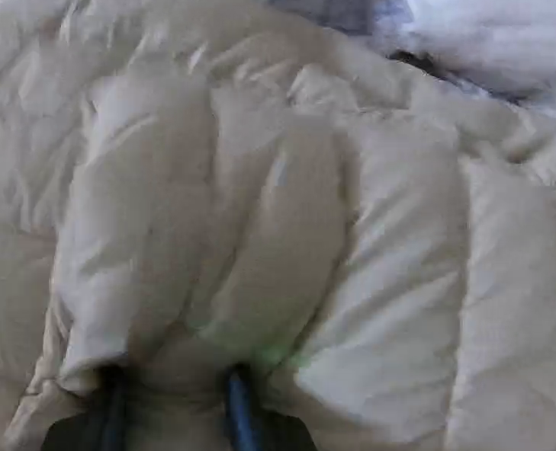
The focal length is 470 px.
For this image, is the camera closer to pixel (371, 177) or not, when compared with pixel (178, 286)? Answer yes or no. No.
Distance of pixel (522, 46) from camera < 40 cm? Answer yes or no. Yes.
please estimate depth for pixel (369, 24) Close to 25.5 cm.
